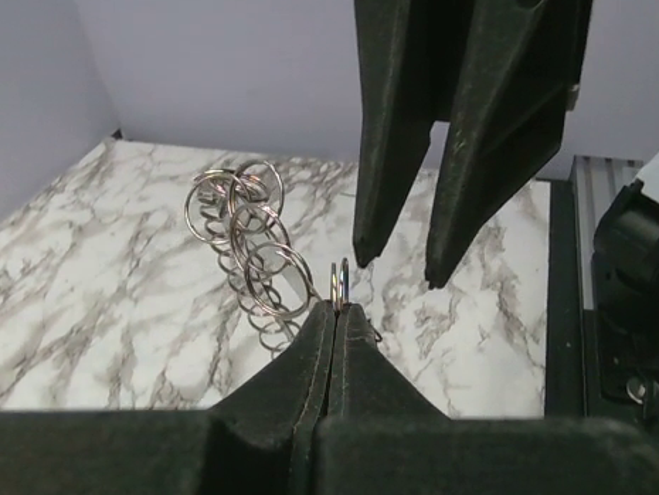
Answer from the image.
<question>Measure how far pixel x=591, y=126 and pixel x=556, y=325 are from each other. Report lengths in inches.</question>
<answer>Somewhere around 13.0in.</answer>
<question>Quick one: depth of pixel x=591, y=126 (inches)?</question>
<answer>Looks like 28.8in.</answer>
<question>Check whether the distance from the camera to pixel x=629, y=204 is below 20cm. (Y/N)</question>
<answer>N</answer>
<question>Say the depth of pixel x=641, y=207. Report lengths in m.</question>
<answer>0.444m or so.</answer>
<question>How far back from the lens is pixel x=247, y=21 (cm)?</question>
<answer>Around 78.4cm.</answer>
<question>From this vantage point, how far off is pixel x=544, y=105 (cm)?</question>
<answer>It's 17.2cm away.</answer>
